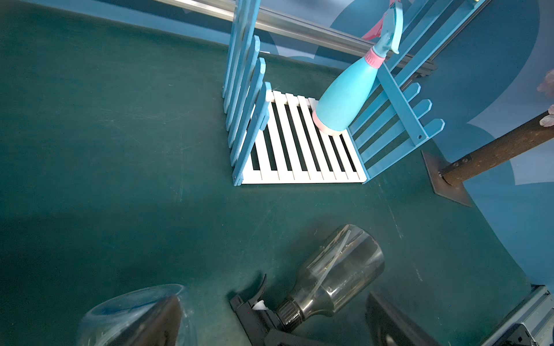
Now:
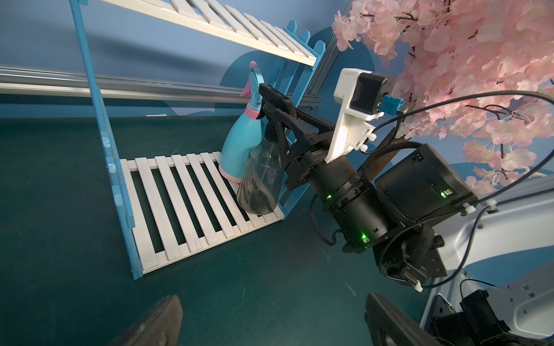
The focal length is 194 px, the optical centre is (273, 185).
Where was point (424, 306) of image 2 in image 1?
[498, 325]
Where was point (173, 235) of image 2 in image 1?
[267, 160]
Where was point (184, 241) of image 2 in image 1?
[276, 169]
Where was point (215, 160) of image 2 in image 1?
[309, 106]
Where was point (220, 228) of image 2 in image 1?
[306, 169]
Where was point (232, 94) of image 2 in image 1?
[341, 40]
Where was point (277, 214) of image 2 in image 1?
[359, 175]
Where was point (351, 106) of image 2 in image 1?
moved
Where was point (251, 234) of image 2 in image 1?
[331, 185]
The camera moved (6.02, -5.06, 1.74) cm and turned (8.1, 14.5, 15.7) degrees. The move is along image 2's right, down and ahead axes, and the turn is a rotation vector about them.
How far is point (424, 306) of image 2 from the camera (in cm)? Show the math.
Match in image 1: (498, 325)
Lens distortion: small, but non-square pixels can throw off triangulation
Depth: about 44.2 cm
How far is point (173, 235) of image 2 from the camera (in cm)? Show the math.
Match in image 1: (267, 160)
Lens distortion: small
Without the rotation = (267, 160) rotated by (-8.1, -14.5, -15.7) degrees = (214, 196)
Parallax in x = 214 - 173 = 41 px
Pixels from centre = 214 - 273 = -59 px
Depth = (focal length * move right - pixels from centre * move ahead) / parallax = (194 * 6.02 - (-59) * 1.74) / 41 = (1167.88 - (-102.66)) / 41 = 1270.54 / 41 = 31.0 cm
